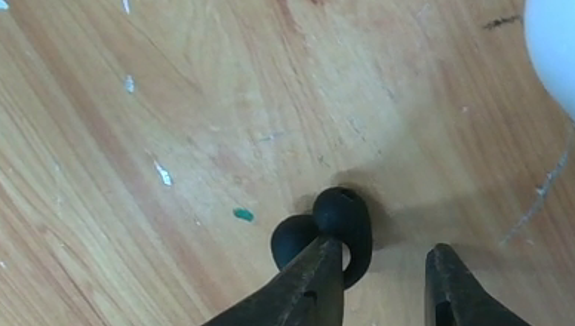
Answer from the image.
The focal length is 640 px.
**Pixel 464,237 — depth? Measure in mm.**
142 mm

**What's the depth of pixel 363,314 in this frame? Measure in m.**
0.170 m

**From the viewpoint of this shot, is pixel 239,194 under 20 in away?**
yes

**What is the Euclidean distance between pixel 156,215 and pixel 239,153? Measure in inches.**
1.6 in

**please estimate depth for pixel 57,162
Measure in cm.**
20.2 cm

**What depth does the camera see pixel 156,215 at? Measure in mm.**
192 mm

